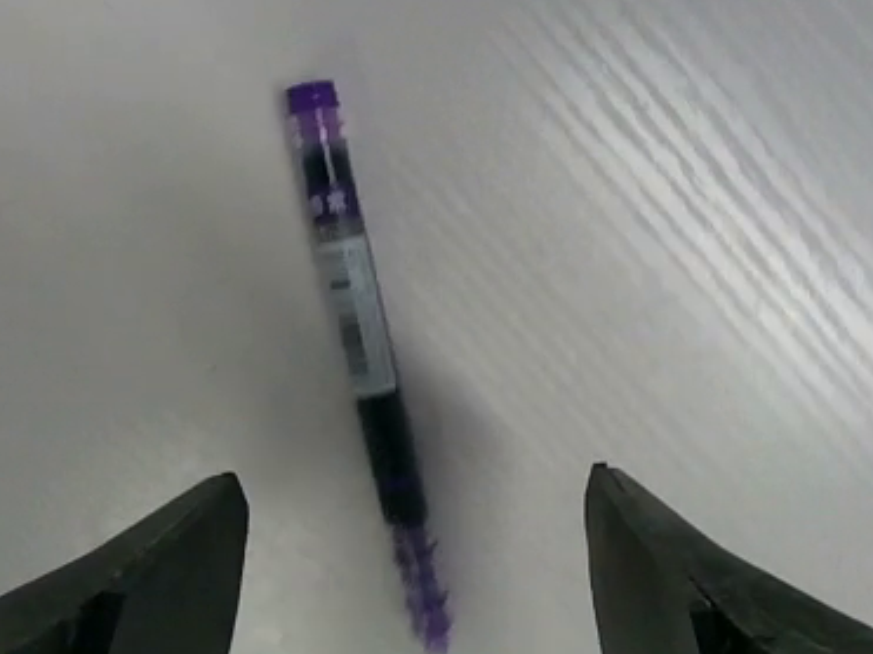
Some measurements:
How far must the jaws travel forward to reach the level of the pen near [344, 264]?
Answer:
5.1 centimetres
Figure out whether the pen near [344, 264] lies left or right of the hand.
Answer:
Left
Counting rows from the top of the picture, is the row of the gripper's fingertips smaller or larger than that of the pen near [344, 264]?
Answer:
Larger
